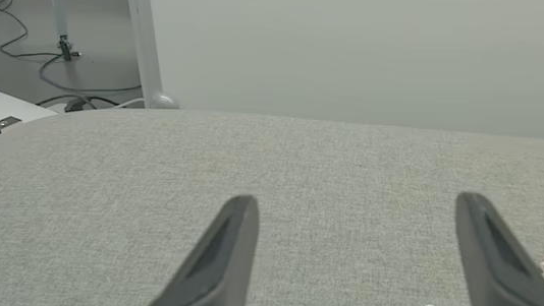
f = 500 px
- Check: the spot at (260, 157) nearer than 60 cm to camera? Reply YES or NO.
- YES
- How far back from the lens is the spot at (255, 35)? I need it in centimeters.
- approx. 60.7 cm
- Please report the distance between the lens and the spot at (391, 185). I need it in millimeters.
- approx. 312 mm
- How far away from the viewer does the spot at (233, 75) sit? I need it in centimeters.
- approx. 64.0 cm
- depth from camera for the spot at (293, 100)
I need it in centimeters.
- approx. 63.7 cm
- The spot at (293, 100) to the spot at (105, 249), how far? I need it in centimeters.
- approx. 40.4 cm
